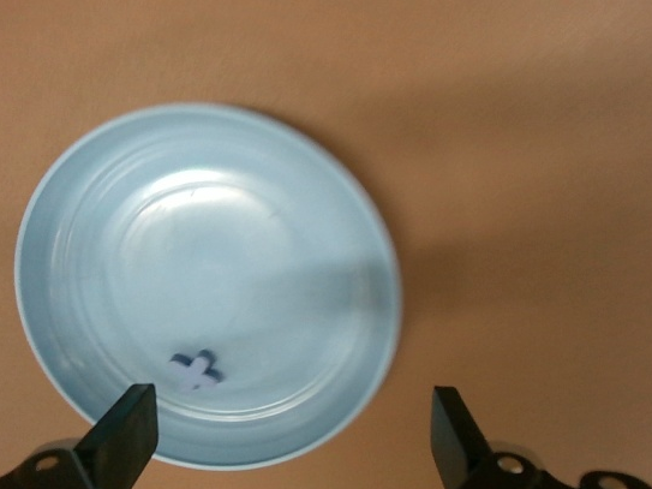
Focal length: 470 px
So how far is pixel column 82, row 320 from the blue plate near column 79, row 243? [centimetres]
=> about 4.6 centimetres
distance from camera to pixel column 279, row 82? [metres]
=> about 0.232 metres
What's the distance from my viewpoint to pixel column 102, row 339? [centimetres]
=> about 26.9 centimetres
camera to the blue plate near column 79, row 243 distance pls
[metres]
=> about 0.252 metres
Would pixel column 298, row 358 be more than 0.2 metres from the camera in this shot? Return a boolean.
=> true
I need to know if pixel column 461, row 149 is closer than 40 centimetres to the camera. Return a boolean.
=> true
